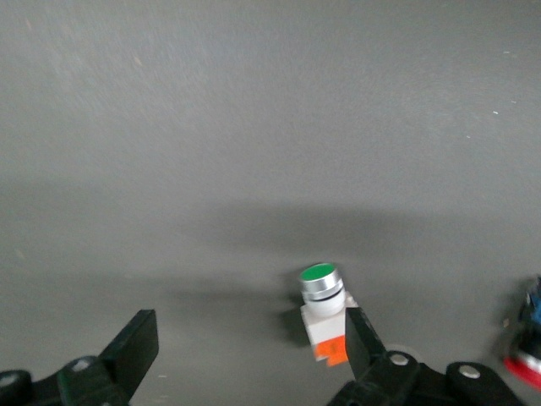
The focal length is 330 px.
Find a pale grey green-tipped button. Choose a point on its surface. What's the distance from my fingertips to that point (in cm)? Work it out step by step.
Where the fingertips would meet: pixel (252, 330), depth: about 16.4 cm
Pale grey green-tipped button: pixel (319, 279), depth: about 21.8 cm
Ahead = object depth - fingertip depth = 21.8 - 16.4 = 5.4 cm
Right of the fingertips: about 4.1 cm
Down from the fingertips: about -1.4 cm
Straight-line distance = sqrt(ahead^2 + right^2 + down^2) = sqrt(5.4^2 + 4.1^2 + (-1.4)^2) = 6.9 cm
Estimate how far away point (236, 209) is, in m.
0.229
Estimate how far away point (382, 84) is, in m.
0.221
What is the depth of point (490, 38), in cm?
22.1
